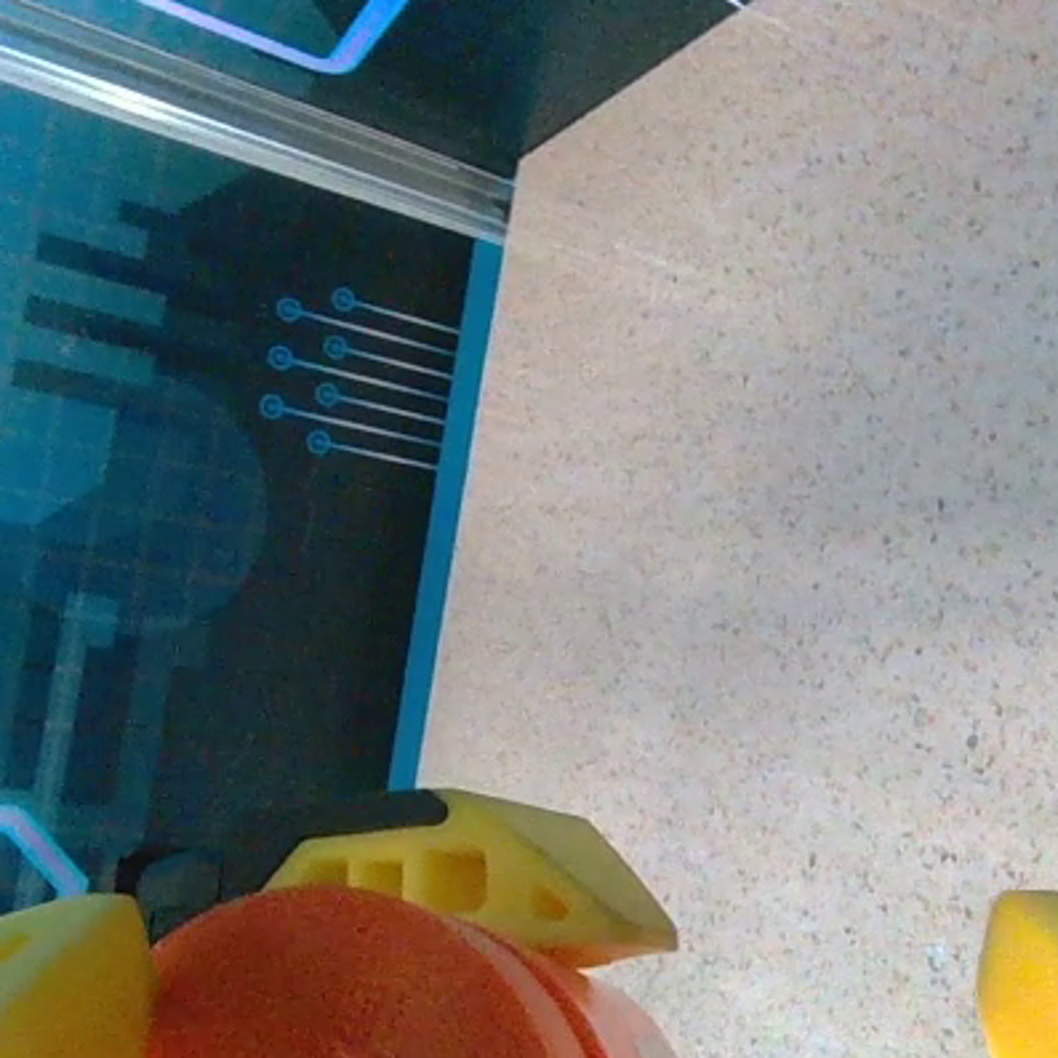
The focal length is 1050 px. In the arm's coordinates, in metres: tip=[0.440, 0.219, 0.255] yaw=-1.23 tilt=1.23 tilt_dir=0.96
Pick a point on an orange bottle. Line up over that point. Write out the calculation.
Orange bottle: pixel (350, 1040)
Where the gripper would land: (563, 947)
Offset right in the image: about -0.006 m
Offset up in the image: about -0.007 m
Image right, in the arm's axes = (cos(yaw), sin(yaw)) = (cos(-1.23), sin(-1.23)) = (0.334, -0.942)
Image up, in the arm's axes = (-sin(yaw), cos(yaw)) = (0.942, 0.334)
Move = offset right * image right + offset up * image up = -0.006 * (0.334, -0.942) + (-0.007) * (0.942, 0.334) = (-0.009, 0.003) m
New position = tip + move = (0.440, 0.219) + (-0.009, 0.003) = (0.431, 0.222) m
Length of the move = sqrt((-0.009)^2 + 0.003^2) = 0.009 m
Lined up already (within 0.02 m)? 0.009 < 0.02, so yes
